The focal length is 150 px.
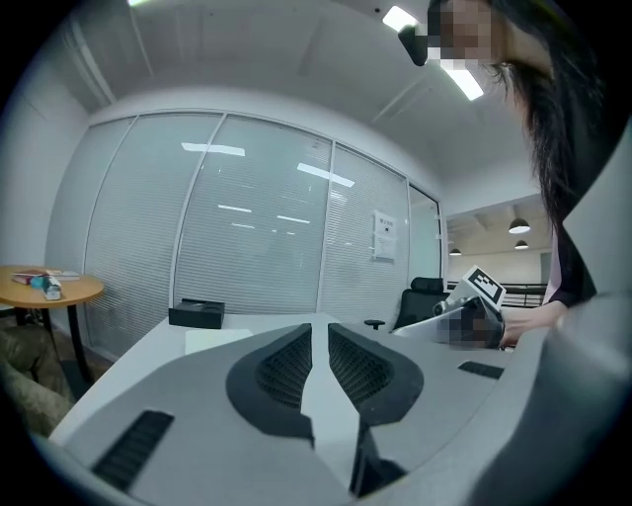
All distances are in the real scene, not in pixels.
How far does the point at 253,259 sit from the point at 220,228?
300 mm

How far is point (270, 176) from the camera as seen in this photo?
40.22 inches

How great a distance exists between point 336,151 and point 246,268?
50.58 inches

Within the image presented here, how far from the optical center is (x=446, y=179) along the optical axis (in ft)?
6.208

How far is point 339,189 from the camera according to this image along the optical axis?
1.224 metres

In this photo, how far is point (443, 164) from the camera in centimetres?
191.2

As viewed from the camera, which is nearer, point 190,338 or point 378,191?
point 190,338

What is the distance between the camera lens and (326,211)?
1.163 meters

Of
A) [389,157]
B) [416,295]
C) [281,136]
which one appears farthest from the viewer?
[389,157]

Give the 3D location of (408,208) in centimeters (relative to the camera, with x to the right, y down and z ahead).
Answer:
(107.3, -52.1, 155.0)

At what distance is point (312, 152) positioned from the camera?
3.824 feet

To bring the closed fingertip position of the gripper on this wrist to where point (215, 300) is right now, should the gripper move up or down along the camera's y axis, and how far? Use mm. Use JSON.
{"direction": "down", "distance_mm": 260}

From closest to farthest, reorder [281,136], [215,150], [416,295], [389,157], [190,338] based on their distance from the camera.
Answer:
[190,338], [215,150], [281,136], [416,295], [389,157]

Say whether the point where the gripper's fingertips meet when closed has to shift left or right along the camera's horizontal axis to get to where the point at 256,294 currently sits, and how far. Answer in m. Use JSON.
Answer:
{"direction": "left", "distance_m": 0.408}

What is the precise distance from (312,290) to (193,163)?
51.17 inches

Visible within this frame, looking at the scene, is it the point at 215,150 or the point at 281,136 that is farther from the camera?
the point at 281,136

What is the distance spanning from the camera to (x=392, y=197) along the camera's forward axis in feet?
4.821

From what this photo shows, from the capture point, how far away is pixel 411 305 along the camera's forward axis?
1.237 metres

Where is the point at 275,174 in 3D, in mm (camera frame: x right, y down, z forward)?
(-314, -592, 1035)

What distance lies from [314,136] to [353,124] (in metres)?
0.605

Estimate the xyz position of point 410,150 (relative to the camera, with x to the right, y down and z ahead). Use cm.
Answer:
(135.7, -147.6, 170.6)

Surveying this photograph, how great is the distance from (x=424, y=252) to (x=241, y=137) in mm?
2286

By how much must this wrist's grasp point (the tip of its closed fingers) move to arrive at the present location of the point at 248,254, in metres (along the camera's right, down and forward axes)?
(-0.458, -0.040, 0.828)

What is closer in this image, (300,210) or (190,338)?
(190,338)

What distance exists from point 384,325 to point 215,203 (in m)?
1.767

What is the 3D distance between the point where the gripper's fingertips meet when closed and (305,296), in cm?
98.7

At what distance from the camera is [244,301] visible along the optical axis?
0.902 metres
